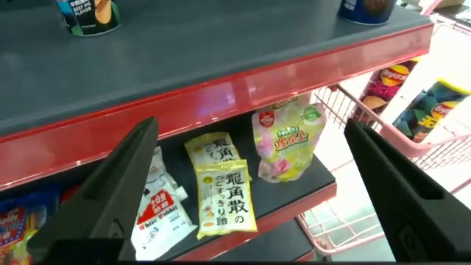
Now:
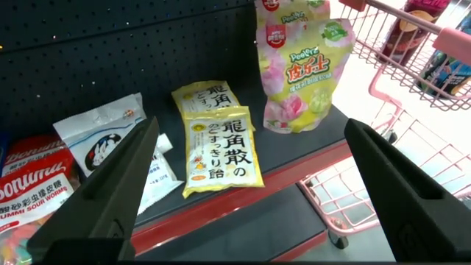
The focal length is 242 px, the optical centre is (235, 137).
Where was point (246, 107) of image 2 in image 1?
[245, 161]
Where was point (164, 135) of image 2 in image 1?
[181, 186]
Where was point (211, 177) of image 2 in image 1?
[218, 224]
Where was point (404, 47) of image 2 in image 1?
[367, 118]
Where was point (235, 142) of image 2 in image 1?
[235, 193]
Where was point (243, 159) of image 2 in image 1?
[242, 208]
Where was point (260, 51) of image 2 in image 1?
[255, 130]
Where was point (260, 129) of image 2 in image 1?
[256, 178]
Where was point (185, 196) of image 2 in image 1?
[198, 238]
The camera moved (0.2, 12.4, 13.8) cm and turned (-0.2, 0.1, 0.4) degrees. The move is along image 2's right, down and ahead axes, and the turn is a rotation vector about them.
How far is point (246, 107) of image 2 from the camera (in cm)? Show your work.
In image 1: (245, 161)
Lens distortion: small
With the camera's turn undone = (245, 161) rotated by (0.2, -0.1, -0.4) degrees = (245, 160)
Parallax in y = 160 − 107 = 53 px
Pixels from centre = 160 − 137 = 23 px
Depth = (focal length × move down − pixels from centre × move ahead) ÷ parallax = (242 × 12.4 − 23 × 13.8) ÷ 53 = (3000.8 − 317.4) ÷ 53 = 2683.4 ÷ 53 = 50.6 cm
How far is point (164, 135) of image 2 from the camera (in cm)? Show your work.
In image 1: (181, 186)
Lens distortion: small
With the camera's turn undone = (181, 186) rotated by (0.2, -0.1, -0.4) degrees = (181, 186)
Parallax in y = 186 − 135 = 51 px
Pixels from centre = 186 − 137 = 49 px
Depth = (focal length × move down − pixels from centre × move ahead) ÷ parallax = (242 × 12.4 − 49 × 13.8) ÷ 51 = (3000.8 − 676.2) ÷ 51 = 2324.6 ÷ 51 = 45.6 cm
